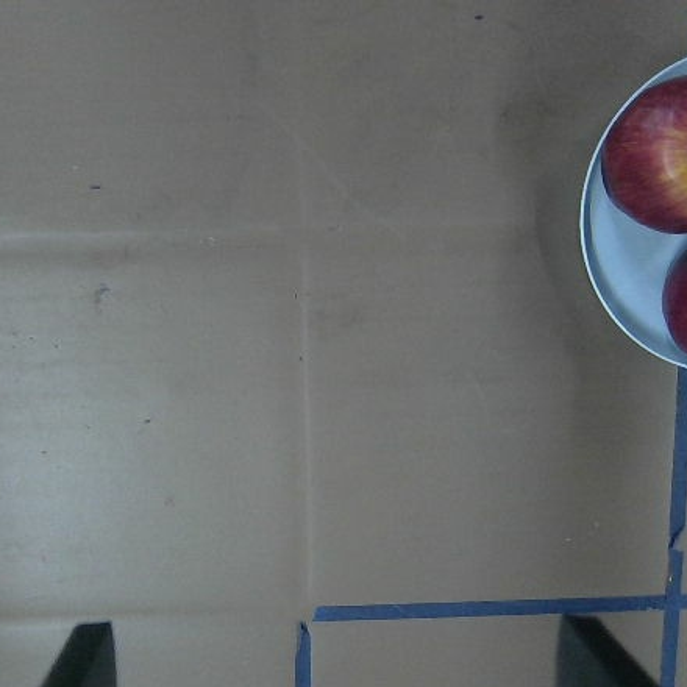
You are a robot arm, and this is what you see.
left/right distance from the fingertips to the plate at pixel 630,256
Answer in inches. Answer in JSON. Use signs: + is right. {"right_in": 7.4}
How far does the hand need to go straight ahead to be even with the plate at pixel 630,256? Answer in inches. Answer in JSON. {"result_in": 10.7}
